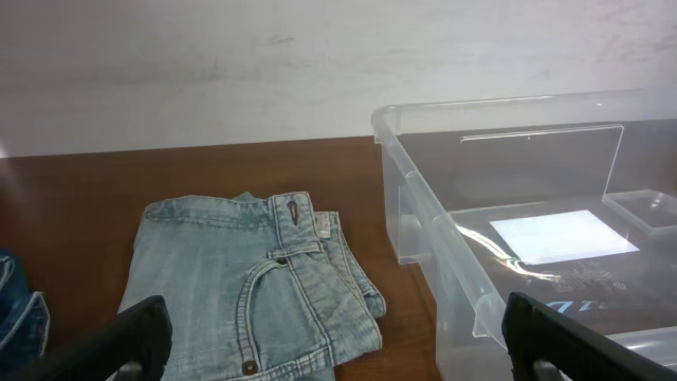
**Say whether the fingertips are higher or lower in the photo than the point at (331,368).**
The fingertips are higher in the photo.

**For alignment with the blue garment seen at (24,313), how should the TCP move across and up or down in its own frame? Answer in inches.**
Move 9.2 inches left and 4.8 inches down.

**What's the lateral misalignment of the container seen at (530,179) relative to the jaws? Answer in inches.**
Close to 8.8 inches right.

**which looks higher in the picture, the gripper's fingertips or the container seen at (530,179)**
The container seen at (530,179) is higher in the picture.

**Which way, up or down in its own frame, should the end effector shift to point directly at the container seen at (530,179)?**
It's down.

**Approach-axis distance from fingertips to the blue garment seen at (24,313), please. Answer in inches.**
4.6 inches along the approach axis.

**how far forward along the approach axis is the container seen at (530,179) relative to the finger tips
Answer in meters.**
About 0.295 meters along the axis.

